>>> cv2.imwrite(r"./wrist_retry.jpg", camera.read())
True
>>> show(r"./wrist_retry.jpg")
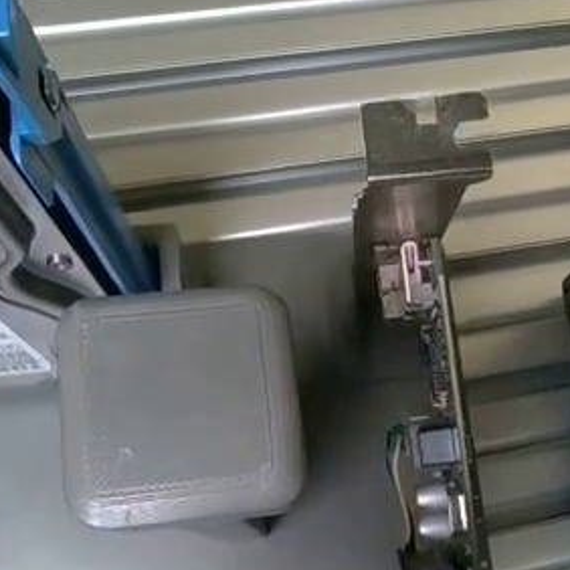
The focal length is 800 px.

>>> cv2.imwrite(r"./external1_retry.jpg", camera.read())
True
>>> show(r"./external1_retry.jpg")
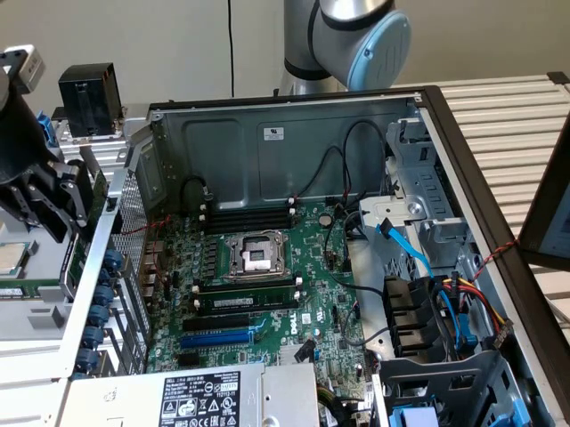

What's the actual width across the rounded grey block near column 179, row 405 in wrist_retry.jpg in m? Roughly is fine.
0.03 meters
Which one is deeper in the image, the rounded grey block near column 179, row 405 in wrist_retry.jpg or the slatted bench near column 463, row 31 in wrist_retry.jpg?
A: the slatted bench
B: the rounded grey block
A
